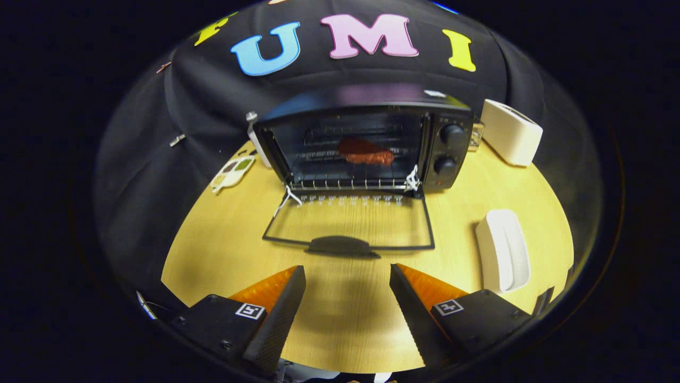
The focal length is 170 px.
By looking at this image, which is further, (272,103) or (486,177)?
(272,103)

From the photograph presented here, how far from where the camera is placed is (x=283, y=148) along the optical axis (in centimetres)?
29.1

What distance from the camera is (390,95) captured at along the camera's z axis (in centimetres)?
21.7

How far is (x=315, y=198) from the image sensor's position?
35.0 centimetres

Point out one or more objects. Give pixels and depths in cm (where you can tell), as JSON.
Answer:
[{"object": "wooden table", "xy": [212, 250], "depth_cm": 29.5}, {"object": "white box", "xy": [511, 132]}, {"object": "toaster oven", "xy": [366, 141], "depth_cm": 29.9}, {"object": "white dish", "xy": [504, 250]}]

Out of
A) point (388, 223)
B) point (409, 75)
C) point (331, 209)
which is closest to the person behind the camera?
point (388, 223)

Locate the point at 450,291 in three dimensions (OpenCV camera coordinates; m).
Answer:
(0.069, 0.070, 0.083)

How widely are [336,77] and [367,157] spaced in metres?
0.539

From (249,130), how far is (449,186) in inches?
19.05

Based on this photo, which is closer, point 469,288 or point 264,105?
point 469,288

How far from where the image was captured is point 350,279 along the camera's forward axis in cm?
22.9

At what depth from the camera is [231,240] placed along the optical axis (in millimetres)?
308

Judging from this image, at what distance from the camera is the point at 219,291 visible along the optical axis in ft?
0.732

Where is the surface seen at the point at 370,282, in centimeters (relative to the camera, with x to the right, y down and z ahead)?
(3.5, 13.8, 22.1)

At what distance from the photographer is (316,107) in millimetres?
213

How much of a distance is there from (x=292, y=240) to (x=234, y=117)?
78.3 centimetres

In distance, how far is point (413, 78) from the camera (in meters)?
0.496

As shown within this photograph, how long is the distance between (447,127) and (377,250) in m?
0.227
